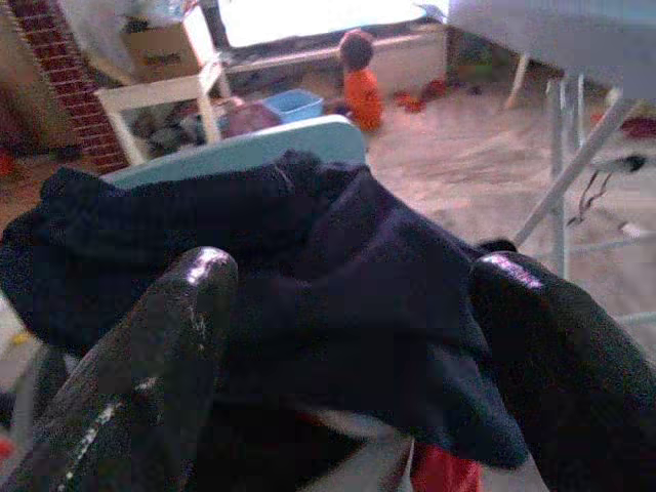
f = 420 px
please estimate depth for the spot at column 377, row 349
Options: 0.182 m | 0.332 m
0.182 m
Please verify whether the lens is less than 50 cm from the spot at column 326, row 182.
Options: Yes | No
Yes
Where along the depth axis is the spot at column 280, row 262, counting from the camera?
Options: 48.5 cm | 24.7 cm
24.7 cm
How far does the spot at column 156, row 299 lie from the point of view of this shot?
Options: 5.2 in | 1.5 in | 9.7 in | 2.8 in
2.8 in
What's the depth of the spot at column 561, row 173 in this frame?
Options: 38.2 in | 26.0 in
26.0 in
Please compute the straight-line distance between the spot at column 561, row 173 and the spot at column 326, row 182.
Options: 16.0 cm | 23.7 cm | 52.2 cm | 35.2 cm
52.2 cm
